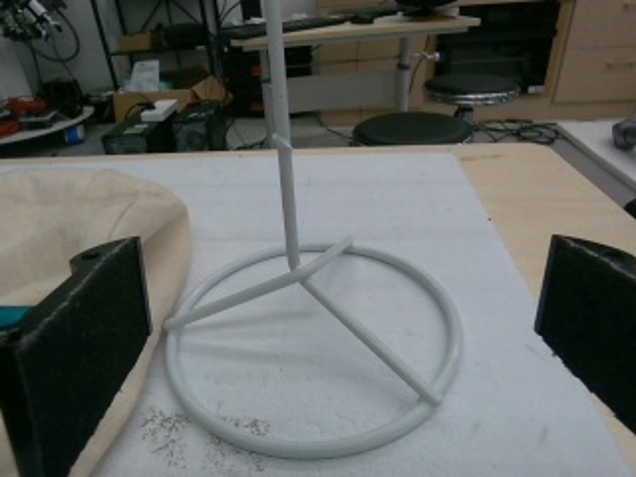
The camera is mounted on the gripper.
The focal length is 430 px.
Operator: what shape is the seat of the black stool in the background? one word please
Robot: round
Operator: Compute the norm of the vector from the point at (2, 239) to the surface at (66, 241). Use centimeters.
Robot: 4.8
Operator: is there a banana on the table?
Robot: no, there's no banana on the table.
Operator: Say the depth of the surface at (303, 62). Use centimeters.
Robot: 260.5
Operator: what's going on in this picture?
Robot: a white metal stand with a round base sits on a white-covered table next to some beige fabric, with black gripper fingers at the sides and a cluttered workspace behind.
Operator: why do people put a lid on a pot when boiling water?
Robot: a lid traps heat so the water boils faster.
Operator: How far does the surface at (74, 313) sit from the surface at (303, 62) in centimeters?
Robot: 275.9
